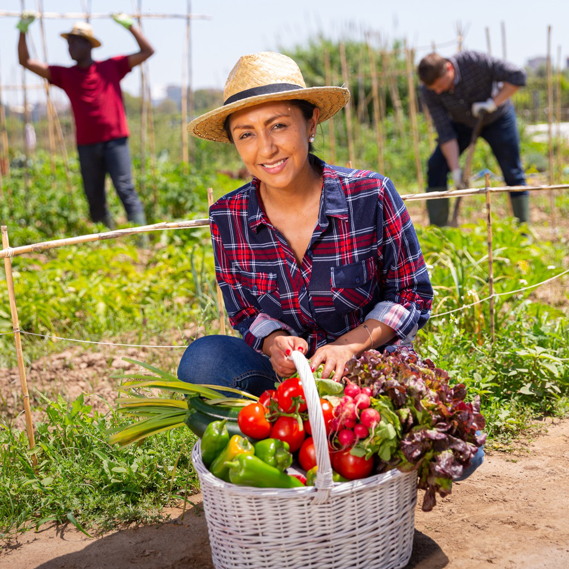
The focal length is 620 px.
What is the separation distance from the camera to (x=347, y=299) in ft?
7.02

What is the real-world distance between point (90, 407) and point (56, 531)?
1.85ft

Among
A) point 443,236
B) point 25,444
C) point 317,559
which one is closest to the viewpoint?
point 317,559

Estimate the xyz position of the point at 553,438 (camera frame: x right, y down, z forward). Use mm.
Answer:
(1138, 650, 2623)

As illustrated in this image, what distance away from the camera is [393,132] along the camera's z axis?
12328 mm

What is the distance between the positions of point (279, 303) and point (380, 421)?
0.69 meters

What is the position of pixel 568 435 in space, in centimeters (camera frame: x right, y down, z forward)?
(121, 64, 263)

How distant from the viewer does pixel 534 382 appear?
9.53 feet

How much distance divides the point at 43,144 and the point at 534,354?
71.2 ft

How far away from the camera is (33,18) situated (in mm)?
5914

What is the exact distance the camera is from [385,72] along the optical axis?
360 inches

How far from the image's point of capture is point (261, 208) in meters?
2.22

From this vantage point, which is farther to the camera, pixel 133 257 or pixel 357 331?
pixel 133 257

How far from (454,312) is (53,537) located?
225cm

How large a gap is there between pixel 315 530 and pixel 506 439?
1.31 meters

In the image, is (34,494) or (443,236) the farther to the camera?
(443,236)

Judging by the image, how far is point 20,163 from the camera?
37.1ft

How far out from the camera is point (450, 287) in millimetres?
3502

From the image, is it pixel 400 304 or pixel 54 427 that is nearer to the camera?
pixel 400 304

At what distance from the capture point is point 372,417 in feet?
5.43

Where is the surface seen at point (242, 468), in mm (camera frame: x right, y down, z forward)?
(-108, 473, 1600)

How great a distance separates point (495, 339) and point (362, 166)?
668cm

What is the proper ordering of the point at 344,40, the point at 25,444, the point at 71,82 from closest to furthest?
the point at 25,444 < the point at 71,82 < the point at 344,40
